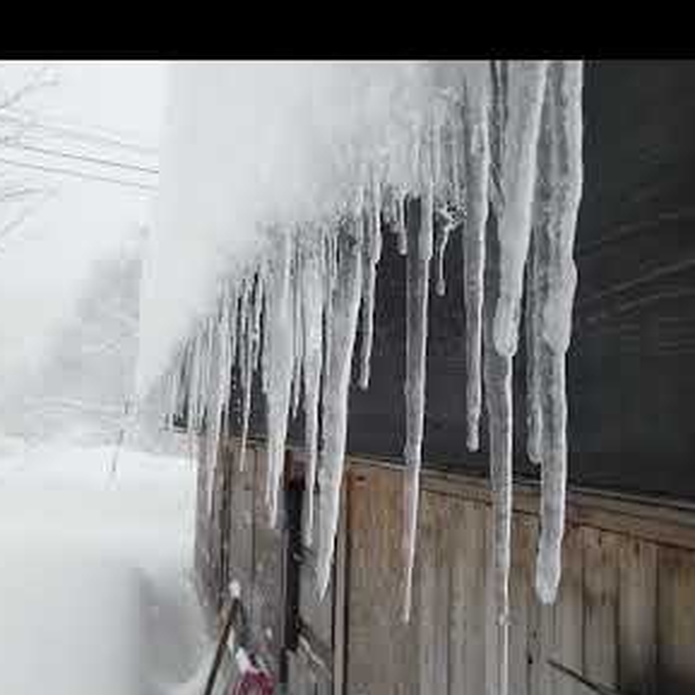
### whats closer to the camera the spot at pixel (693, 614) or the large icicle near (559, 311)
The large icicle near (559, 311).

### Camera-to-spot at pixel (679, 676) range (m)?
1.60 m.

### What depth would a depth sensor at the camera report for the spot at pixel (648, 472) (m)?
1.45 m.

### What's the depth of the spot at pixel (686, 171) in this frame (m)?
1.28 m.

